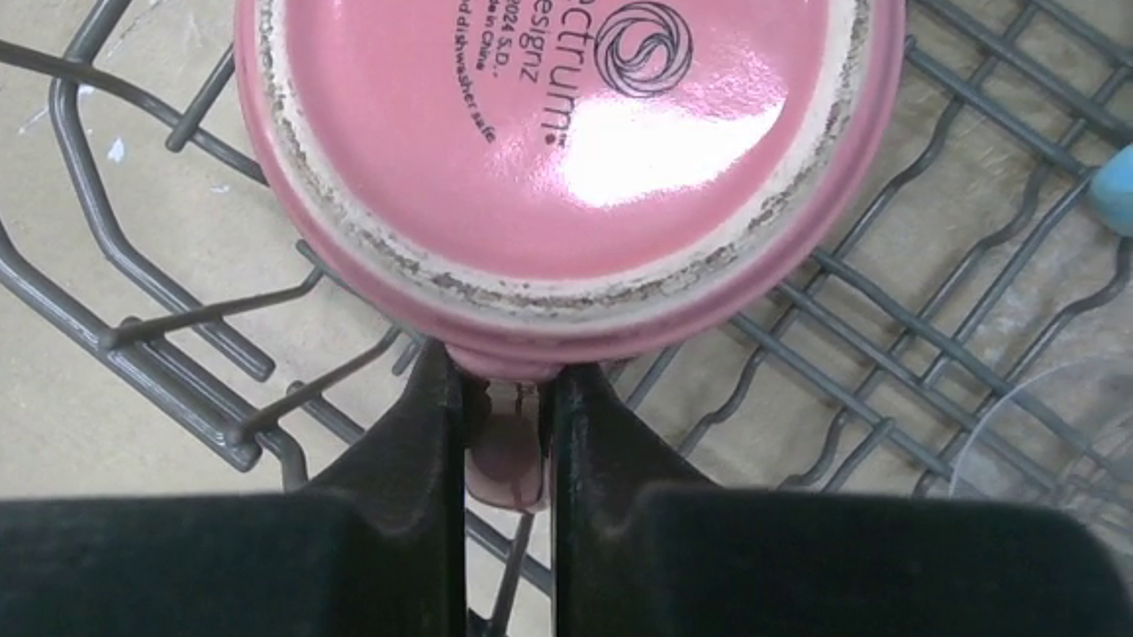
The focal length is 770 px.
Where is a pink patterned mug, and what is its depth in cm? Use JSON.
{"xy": [569, 34], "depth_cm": 10.0}
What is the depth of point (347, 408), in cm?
24.0
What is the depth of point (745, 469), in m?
0.22
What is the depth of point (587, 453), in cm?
8.7
